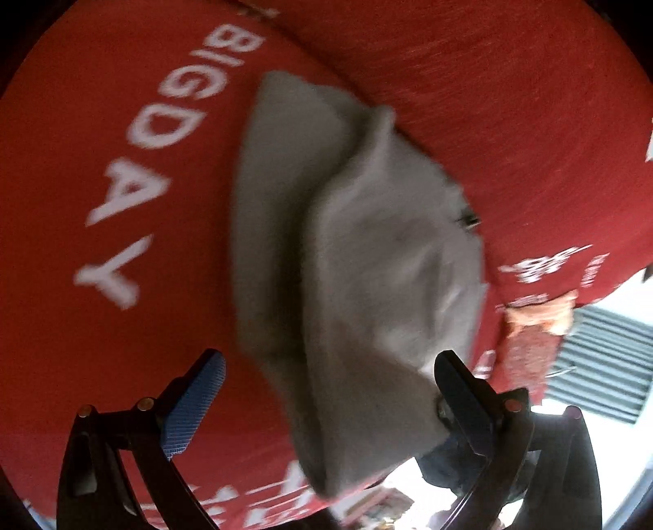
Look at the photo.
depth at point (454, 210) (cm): 28.9
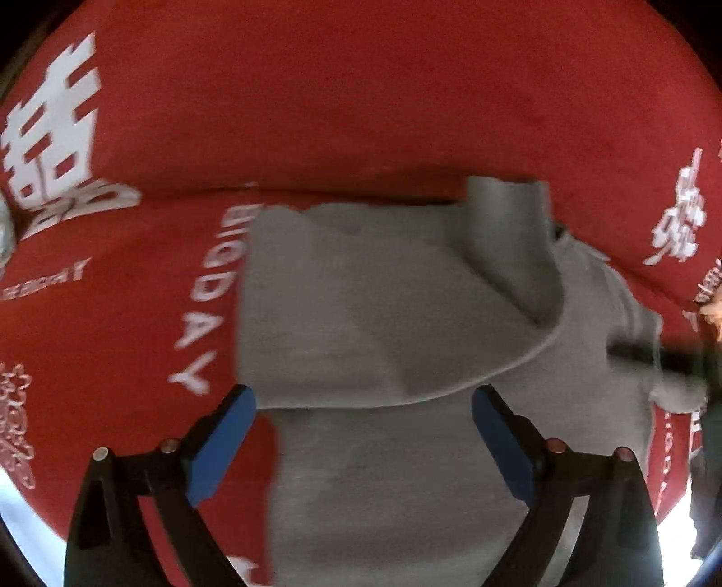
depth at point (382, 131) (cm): 19.4
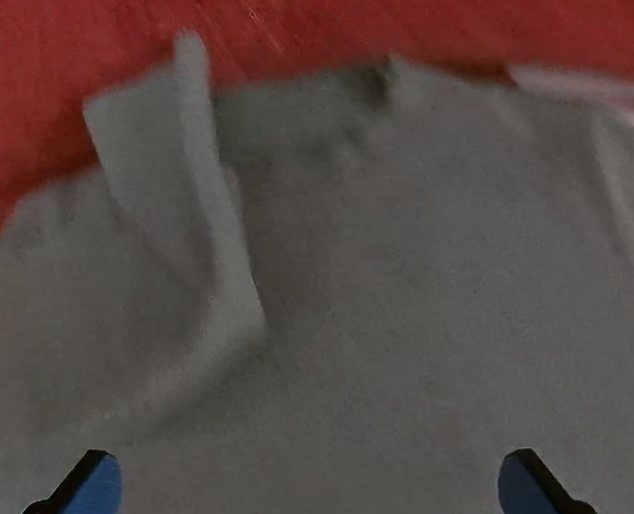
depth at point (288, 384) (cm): 18.2
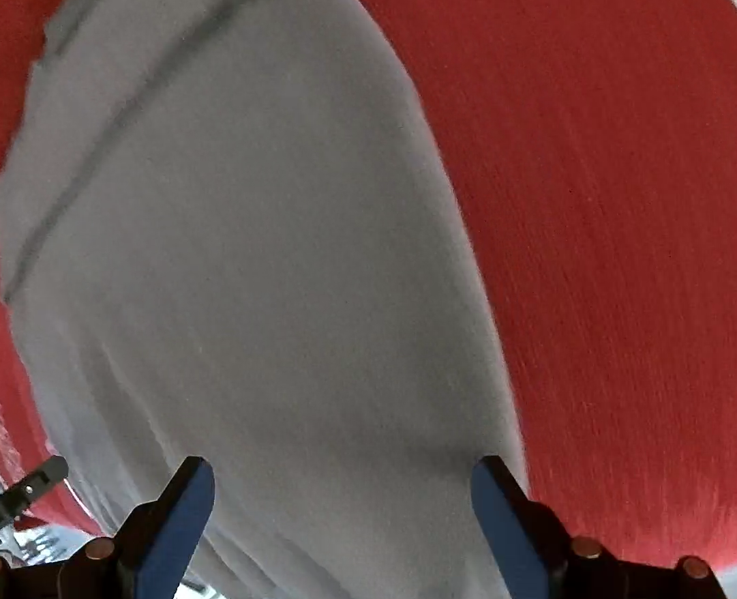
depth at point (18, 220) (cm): 26.5
